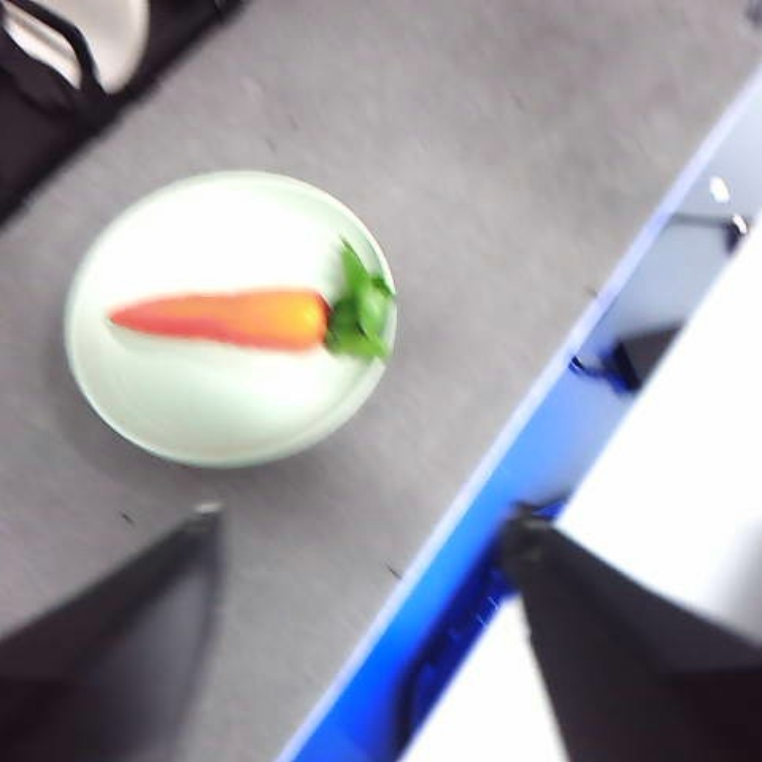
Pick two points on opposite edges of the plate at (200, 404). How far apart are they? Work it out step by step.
True size ≈ 19.8 cm
Edges: (210, 465), (243, 171)
Size in the image = √((243 - 210)² + (465 - 171)²) = 296 px
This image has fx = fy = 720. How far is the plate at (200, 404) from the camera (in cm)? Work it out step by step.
Distance from the camera = focal length · true size / size in the image = 720 · 19.8 / 296 = 48.2 cm
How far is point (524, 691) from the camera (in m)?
0.383
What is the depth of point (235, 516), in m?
0.423
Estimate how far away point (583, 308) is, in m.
0.463
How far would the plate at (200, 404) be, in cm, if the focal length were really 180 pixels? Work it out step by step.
Distance from the camera = focal length · true size / size in the image = 180 · 19.8 / 296 = 12.0 cm
